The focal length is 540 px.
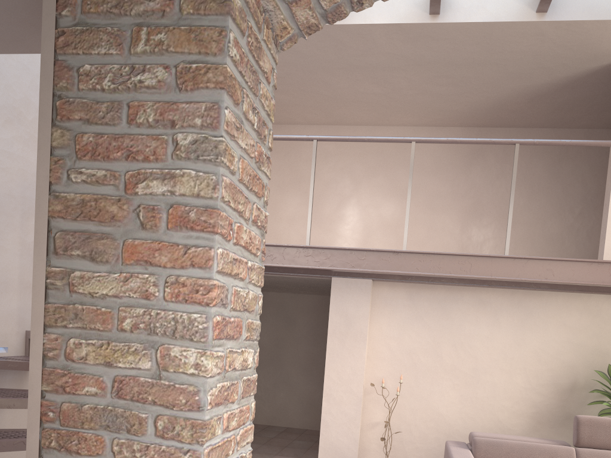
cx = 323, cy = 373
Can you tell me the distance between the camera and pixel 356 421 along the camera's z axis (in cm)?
544

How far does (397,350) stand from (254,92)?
4.27 metres

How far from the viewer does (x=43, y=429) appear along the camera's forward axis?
1302mm

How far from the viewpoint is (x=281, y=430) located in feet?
25.9

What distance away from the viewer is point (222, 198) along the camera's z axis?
1222 millimetres

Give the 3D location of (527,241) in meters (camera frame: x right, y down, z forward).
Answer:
(2.62, -1.70, 6.96)

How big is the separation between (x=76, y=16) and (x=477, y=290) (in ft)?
15.1

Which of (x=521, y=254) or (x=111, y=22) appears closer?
(x=111, y=22)

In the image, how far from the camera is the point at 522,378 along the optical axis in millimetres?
5328

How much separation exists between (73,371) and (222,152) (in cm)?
61

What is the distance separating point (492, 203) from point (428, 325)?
258 cm

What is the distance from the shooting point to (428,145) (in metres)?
7.09

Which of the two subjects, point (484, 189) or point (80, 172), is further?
point (484, 189)

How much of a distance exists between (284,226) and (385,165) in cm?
157

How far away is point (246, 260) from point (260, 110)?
16.2 inches

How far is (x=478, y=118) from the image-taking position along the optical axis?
672 cm

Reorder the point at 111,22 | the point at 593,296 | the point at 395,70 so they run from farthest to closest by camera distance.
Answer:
1. the point at 395,70
2. the point at 593,296
3. the point at 111,22

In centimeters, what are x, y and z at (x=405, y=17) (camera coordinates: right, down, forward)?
(73, -316, 481)

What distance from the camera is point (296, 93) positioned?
6389 mm

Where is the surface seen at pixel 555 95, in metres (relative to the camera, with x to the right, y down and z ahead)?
(2.54, -3.06, 5.94)

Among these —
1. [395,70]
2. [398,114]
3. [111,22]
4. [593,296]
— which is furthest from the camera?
[398,114]

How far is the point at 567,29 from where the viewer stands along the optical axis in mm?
4722

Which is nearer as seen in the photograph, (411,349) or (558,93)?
(411,349)
